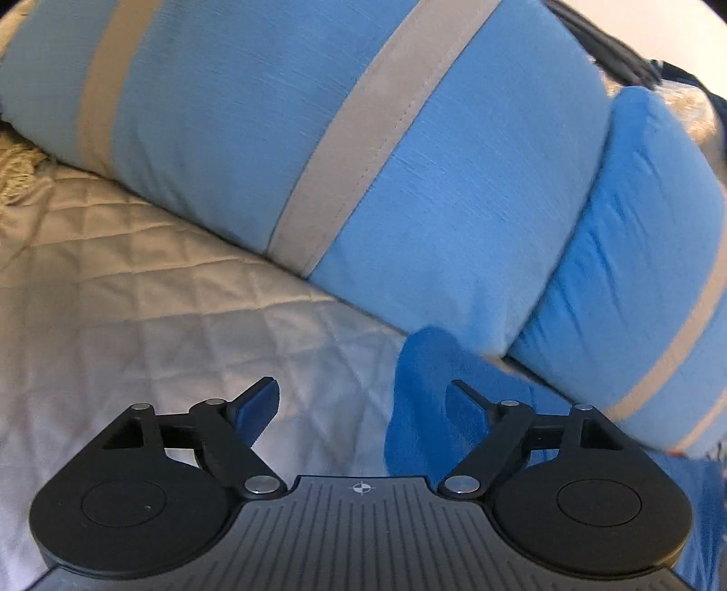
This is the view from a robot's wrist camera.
- nearer to lens (the spot at pixel (x=474, y=465) / the spot at pixel (x=292, y=132)): spot at pixel (x=474, y=465)
- depth at the quilted bedspread at (x=150, y=291) (cm): 19.1
- the spot at pixel (x=590, y=363) depth (cm): 30.4
- range offset the spot at pixel (x=424, y=238) behind the spot at pixel (x=430, y=141) (cm): 3.6
- measured distance the quilted bedspread at (x=150, y=291) to the spot at pixel (x=474, y=465) (cm): 21.1
- closer: the spot at pixel (x=331, y=246) or the spot at pixel (x=221, y=370): spot at pixel (x=221, y=370)
